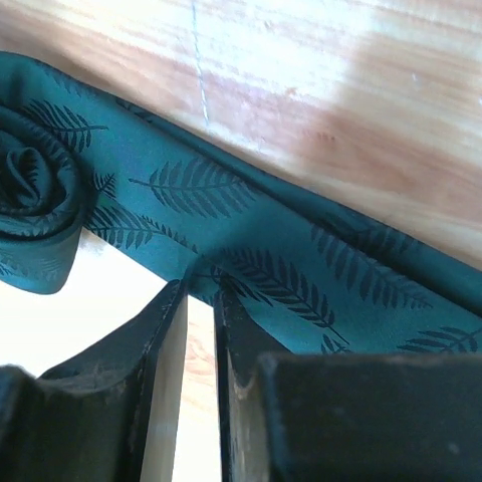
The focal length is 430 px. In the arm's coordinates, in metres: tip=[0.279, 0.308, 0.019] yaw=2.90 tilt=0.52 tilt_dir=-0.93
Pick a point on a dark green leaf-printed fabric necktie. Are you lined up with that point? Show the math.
Dark green leaf-printed fabric necktie: at (30, 158)
Going straight down, the gripper lands at: (199, 290)
Gap right in the image ≈ -0.050 m
Gap up in the image ≈ 0.045 m
Image right, in the arm's axes = (cos(yaw), sin(yaw)) = (cos(2.90), sin(2.90)) = (-0.971, 0.239)
Image up, in the arm's axes = (-sin(yaw), cos(yaw)) = (-0.239, -0.971)
Move = gap right × image right + gap up × image up = -0.050 × (-0.971, 0.239) + 0.045 × (-0.239, -0.971) = (0.038, -0.056) m
Goal = tip + move = (0.279, 0.308) + (0.038, -0.056) = (0.317, 0.252) m
Distance to move = √(0.038² + (-0.056)²) = 0.068 m
Lined up (within 0.02 m)? 0.068 ≥ 0.02, so no
